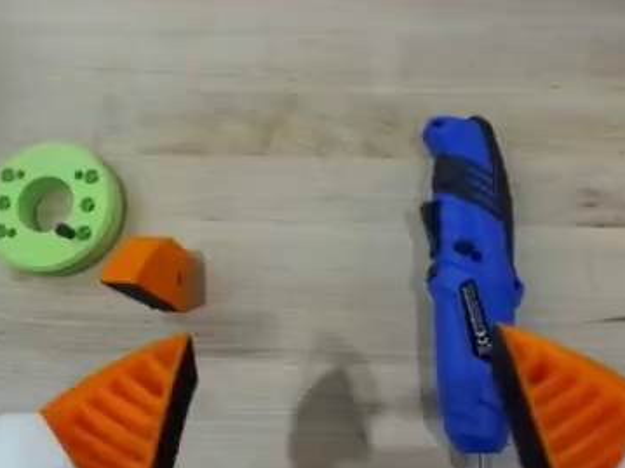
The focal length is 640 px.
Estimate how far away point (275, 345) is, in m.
0.41
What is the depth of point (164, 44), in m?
0.45
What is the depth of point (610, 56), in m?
0.43
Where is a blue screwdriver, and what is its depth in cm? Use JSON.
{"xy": [474, 284], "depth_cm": 36.2}
